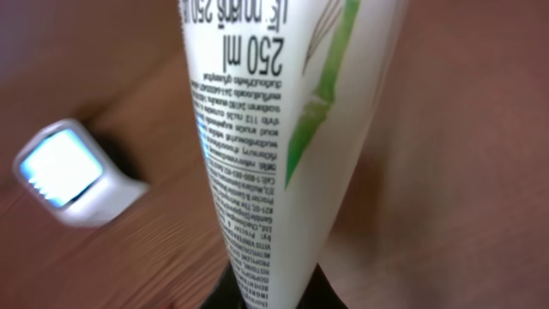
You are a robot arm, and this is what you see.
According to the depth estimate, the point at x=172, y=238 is 14.5 inches from the camera.
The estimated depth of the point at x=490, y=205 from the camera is 10.5 inches.
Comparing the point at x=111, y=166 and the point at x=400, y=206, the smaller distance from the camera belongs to the point at x=400, y=206.
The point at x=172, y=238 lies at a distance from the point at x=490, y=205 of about 14.3 inches.
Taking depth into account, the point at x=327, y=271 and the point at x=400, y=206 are 4.2 inches apart.
